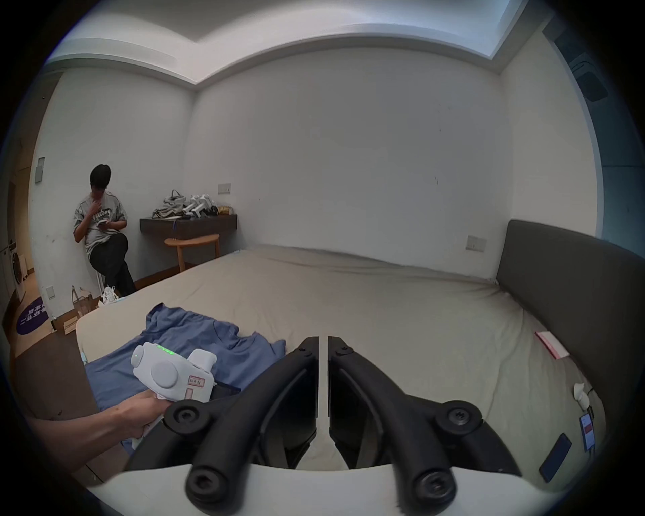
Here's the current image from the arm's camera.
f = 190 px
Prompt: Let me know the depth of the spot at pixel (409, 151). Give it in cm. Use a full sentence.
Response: The camera is separated from the spot at pixel (409, 151) by 110 centimetres.

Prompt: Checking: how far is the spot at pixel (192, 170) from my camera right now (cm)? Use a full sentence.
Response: The spot at pixel (192, 170) appears at a camera distance of 167 centimetres.

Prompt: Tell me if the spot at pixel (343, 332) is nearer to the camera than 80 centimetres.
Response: Yep.

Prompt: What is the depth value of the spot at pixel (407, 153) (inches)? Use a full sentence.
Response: The spot at pixel (407, 153) sits 43 inches from the camera.

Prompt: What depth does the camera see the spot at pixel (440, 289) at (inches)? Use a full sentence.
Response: From where the picture was taken, the spot at pixel (440, 289) is about 36 inches away.

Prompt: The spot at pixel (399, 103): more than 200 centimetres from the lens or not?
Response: Nope.

